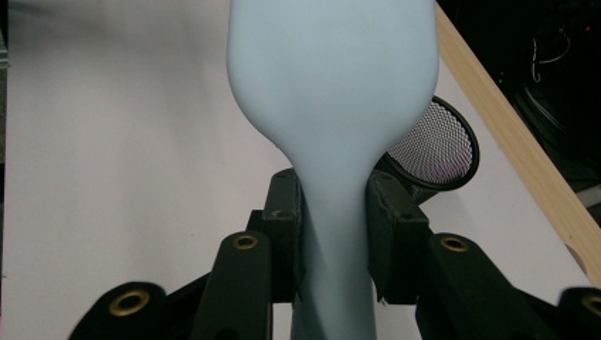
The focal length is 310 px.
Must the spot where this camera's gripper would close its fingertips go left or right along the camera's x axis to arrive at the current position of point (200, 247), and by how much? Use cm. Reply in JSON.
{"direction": "left", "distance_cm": 9.3}

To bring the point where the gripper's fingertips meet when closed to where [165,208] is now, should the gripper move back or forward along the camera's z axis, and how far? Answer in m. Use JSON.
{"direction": "forward", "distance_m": 0.155}

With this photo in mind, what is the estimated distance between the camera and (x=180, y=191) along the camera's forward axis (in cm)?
27.7

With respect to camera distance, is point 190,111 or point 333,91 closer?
point 333,91

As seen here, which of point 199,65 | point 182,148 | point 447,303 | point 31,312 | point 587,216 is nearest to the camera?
point 447,303

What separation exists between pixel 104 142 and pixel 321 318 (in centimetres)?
27.7

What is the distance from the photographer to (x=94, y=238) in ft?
0.805

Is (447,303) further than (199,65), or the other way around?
(199,65)

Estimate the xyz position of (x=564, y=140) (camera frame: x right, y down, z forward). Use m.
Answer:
(1.193, -0.130, 1.378)

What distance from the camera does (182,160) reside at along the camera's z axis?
0.951 ft

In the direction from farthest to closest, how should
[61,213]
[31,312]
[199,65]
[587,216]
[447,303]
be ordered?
1. [587,216]
2. [199,65]
3. [61,213]
4. [31,312]
5. [447,303]

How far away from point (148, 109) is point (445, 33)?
44.0cm

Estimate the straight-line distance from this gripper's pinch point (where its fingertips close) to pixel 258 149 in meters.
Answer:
0.207

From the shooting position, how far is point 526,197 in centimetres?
34.9

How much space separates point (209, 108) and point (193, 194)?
9.7 cm

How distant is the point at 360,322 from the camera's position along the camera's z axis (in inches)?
3.53

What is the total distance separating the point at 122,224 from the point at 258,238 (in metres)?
0.232

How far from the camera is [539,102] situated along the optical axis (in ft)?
4.692

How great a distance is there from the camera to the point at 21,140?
267 millimetres

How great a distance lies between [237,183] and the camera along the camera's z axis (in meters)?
0.291

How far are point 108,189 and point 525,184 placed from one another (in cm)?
44.5

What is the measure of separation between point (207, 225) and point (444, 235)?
231 mm

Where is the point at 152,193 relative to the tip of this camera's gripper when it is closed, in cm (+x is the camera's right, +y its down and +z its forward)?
(-13.9, 1.4, 15.9)

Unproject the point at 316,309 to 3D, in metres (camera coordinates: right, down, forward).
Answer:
(0.005, 0.040, 0.089)

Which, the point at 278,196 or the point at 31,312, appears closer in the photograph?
the point at 278,196

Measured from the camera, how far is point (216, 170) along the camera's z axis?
11.51 inches

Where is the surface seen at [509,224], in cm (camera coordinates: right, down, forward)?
(22.6, 5.9, 33.0)
